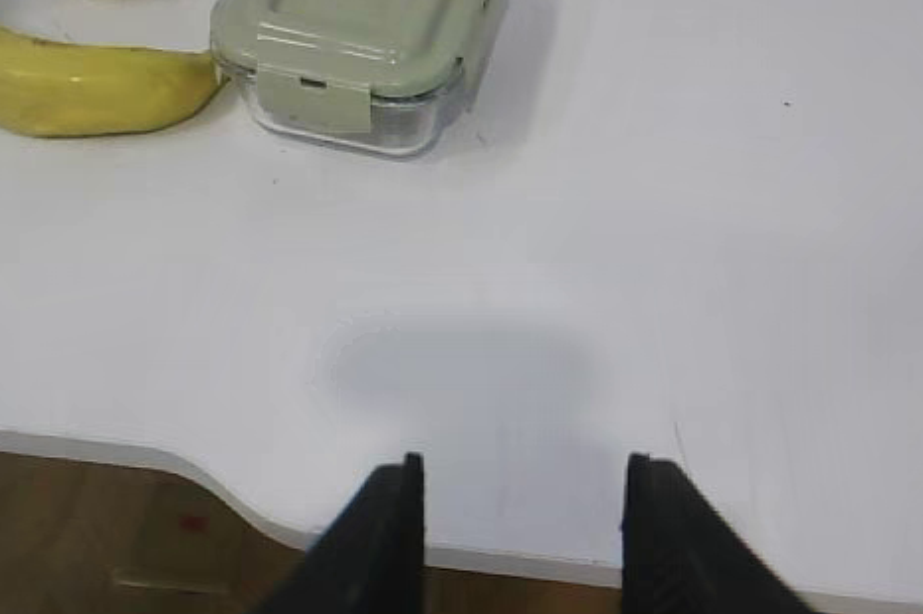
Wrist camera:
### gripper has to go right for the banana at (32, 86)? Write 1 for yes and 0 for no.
0

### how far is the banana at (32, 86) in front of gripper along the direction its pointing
approx. 0.303 m

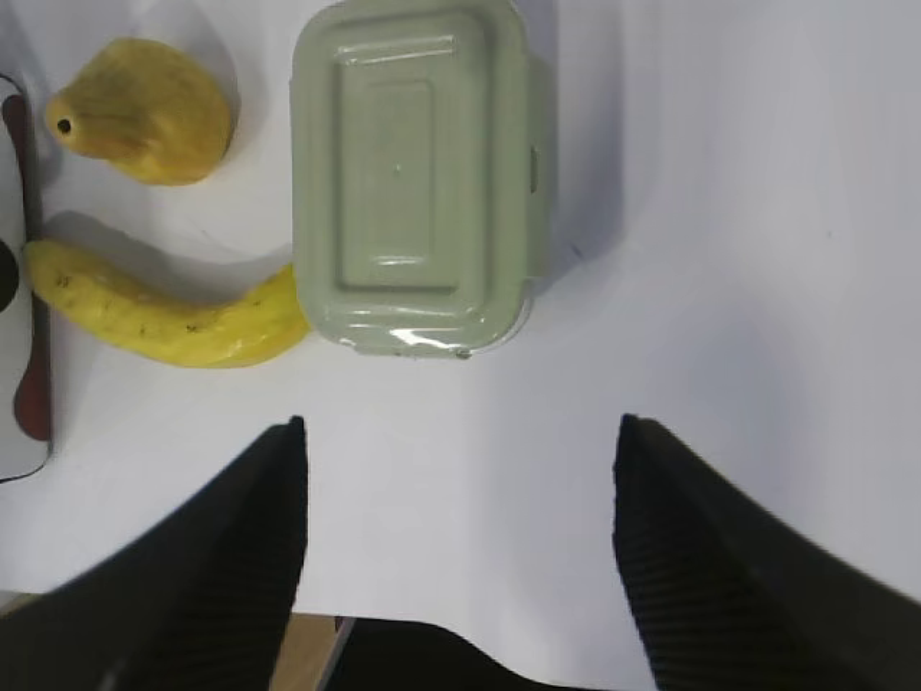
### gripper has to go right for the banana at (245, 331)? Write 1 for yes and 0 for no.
0

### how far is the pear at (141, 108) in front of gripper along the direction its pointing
approx. 0.233 m

